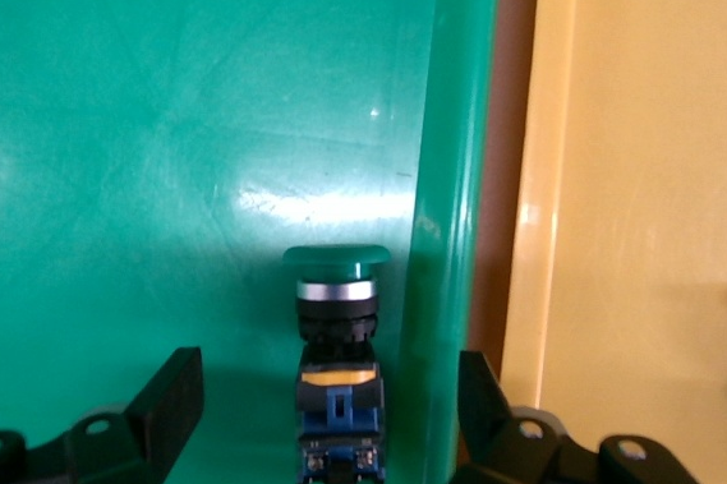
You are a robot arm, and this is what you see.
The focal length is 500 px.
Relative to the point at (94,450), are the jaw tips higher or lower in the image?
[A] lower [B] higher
[B]
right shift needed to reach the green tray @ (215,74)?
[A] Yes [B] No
[B]
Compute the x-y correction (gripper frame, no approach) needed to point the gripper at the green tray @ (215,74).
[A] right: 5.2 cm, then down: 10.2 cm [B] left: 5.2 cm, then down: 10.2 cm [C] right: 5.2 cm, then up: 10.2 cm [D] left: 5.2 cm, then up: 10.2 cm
[D]
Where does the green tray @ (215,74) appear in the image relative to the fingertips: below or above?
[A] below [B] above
[B]
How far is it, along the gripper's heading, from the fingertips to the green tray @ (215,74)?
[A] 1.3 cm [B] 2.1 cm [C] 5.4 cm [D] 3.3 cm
[C]
